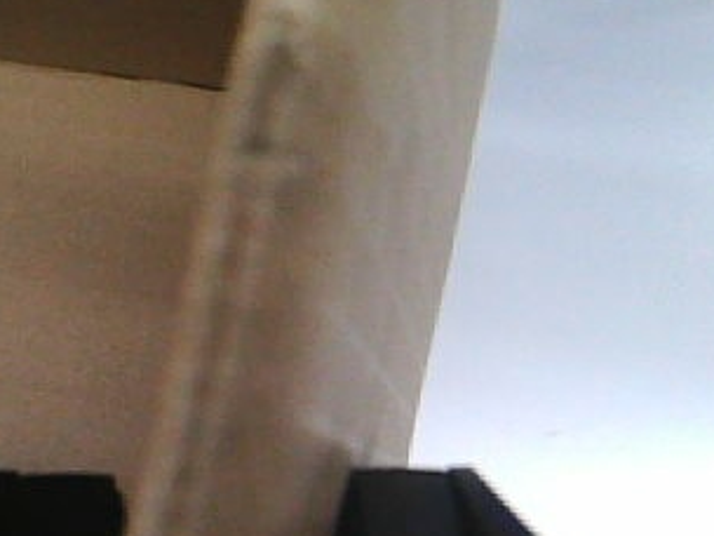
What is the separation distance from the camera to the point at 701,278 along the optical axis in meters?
0.609

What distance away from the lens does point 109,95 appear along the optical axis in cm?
34.9

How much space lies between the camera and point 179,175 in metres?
0.348

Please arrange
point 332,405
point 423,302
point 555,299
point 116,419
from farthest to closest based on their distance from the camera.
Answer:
1. point 555,299
2. point 116,419
3. point 423,302
4. point 332,405

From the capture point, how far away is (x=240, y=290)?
2.79 inches

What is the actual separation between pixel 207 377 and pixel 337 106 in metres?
0.020

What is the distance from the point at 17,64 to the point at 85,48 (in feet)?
0.123

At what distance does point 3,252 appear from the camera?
0.341m

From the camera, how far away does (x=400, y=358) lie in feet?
0.530

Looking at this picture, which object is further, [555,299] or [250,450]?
[555,299]

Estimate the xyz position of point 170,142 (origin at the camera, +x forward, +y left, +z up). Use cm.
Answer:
(34.8, 5.7, 3.8)

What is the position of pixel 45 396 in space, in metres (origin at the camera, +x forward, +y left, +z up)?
(0.333, 0.091, -0.038)

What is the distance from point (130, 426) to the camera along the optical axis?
1.093ft

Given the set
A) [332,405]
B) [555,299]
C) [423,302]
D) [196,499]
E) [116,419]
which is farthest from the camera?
[555,299]

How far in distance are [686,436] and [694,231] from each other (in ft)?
0.431

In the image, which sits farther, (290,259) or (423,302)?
(423,302)

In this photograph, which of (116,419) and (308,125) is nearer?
(308,125)

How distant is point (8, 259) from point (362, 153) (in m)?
0.272

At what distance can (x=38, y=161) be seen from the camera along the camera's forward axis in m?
0.345

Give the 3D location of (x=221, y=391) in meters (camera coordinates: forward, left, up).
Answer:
(0.071, 0.008, -0.008)

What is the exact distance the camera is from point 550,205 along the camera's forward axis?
21.57 inches

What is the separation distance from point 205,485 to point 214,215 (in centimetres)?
1.6

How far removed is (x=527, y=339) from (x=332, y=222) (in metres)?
0.444
